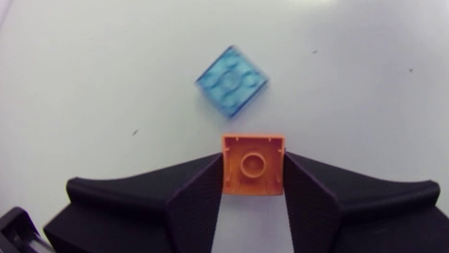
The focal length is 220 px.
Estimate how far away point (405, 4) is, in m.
0.14
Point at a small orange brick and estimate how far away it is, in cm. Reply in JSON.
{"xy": [253, 163], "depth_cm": 10.9}
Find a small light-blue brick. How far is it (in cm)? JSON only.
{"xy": [231, 81], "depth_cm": 12.2}
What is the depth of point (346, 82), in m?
0.14
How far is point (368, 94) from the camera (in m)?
0.13
